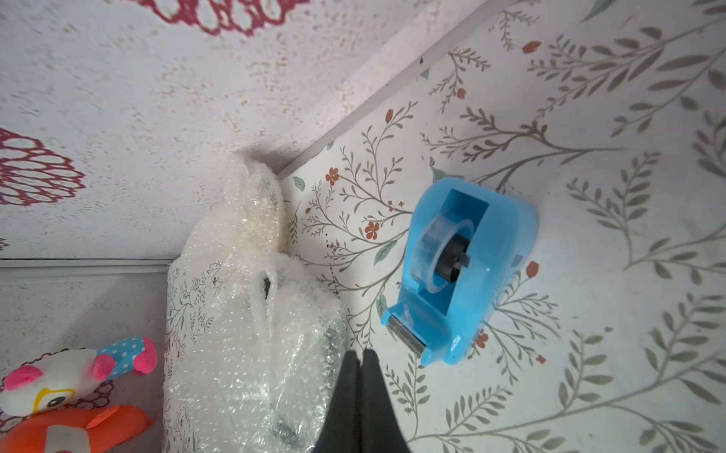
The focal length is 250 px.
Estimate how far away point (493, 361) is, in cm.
15.2
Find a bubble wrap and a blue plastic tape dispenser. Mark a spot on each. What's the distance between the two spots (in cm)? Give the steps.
Bubble wrap: at (250, 382), depth ≈ 20.9 cm
Blue plastic tape dispenser: at (472, 233), depth ≈ 13.4 cm
Offset in the image plane ≈ 19.1 cm
Depth offset = 20.9 - 13.4 = 7.5 cm
Total distance = √(offset in the image plane² + depth offset²) = √(19.1² + 7.5²) = 20.5 cm
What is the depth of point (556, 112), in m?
0.143
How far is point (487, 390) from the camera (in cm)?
15.2
